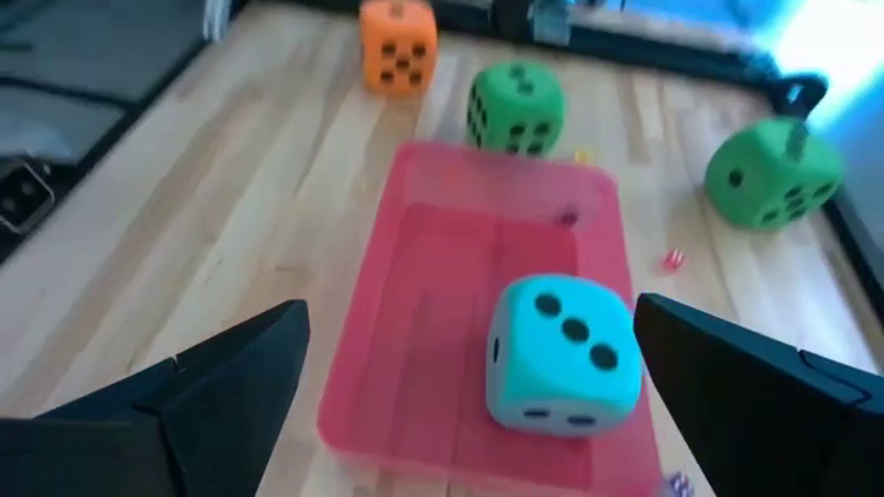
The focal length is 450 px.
Please estimate the fingertips' distance from the bright green die seen at (775, 173).
It measures 16.5 in.

how to center the jaws on the teal die seen at (562, 372)? left or right, up or down, how much
Slide 2.3 in right and 3.8 in down.

How far does the TCP still need to travel forward to reach the level of the teal die seen at (562, 372)?
4.4 in along the approach axis.

